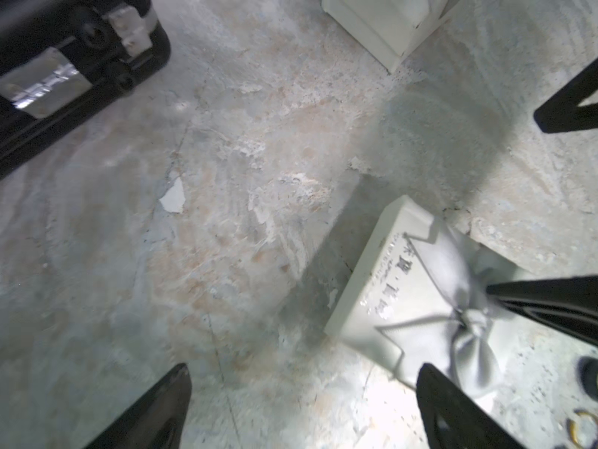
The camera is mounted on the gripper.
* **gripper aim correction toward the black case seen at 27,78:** 0.132 m to the left, then 0.094 m up
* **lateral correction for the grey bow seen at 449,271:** Right
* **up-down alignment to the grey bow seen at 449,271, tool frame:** 0.021 m up
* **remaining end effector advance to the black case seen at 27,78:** 0.075 m
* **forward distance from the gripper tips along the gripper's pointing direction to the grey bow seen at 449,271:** 0.031 m
